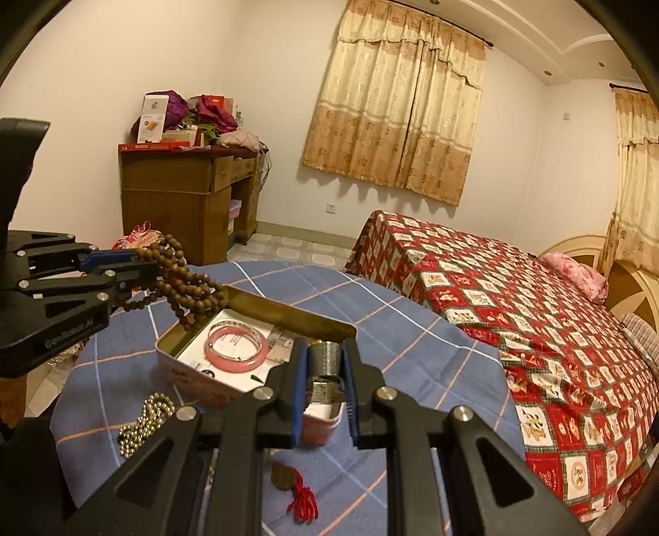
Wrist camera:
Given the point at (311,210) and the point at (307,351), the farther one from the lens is the point at (311,210).
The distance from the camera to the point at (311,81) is 1.67 m.
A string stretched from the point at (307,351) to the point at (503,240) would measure 3.04 m.
